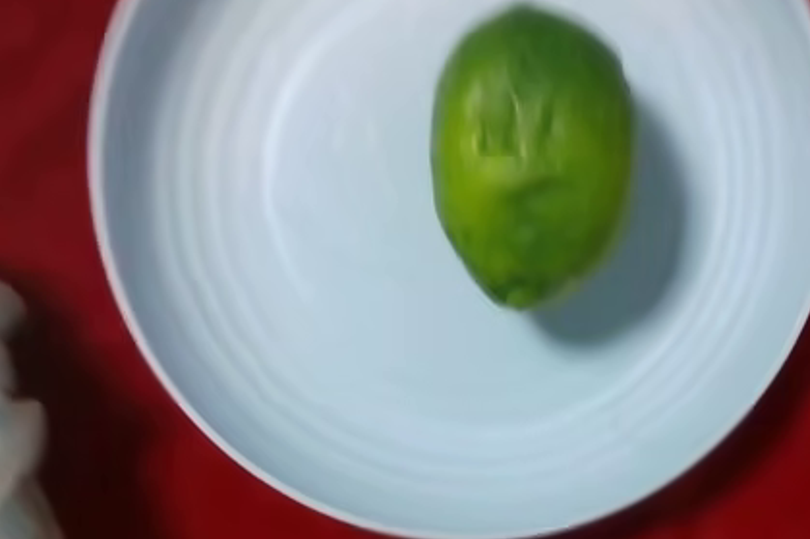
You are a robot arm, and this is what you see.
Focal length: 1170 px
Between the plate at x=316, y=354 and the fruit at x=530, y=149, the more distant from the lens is the plate.
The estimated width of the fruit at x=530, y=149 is 6 centimetres.
